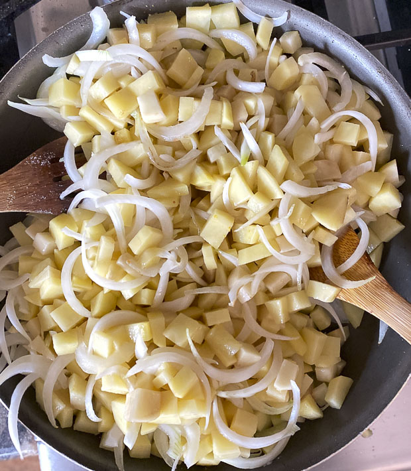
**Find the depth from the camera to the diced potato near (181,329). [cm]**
48.9

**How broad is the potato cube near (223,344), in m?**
0.017

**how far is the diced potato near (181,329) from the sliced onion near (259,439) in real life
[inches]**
3.9

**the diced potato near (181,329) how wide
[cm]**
2.2

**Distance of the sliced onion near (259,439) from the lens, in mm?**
501

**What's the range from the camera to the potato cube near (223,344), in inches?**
19.6

